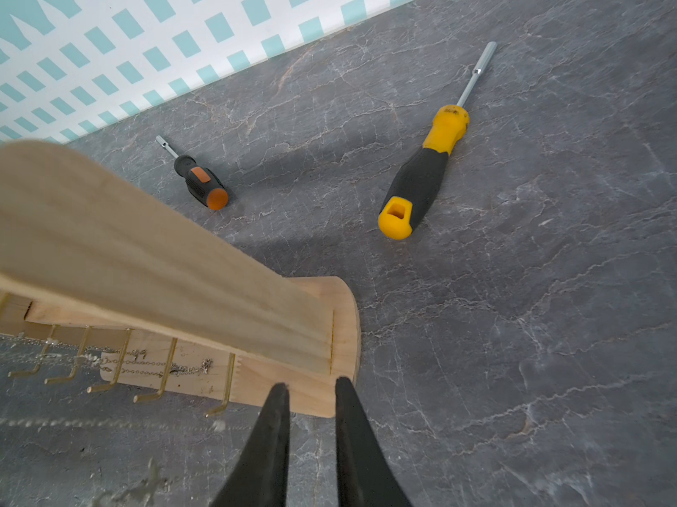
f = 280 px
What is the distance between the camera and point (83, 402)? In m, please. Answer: 0.260
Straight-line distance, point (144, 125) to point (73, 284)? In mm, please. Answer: 493
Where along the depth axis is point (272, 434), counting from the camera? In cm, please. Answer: 7.3
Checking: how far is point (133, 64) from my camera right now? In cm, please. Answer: 41.9
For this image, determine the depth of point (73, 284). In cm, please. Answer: 5.2
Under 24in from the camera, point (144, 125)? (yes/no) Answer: Yes
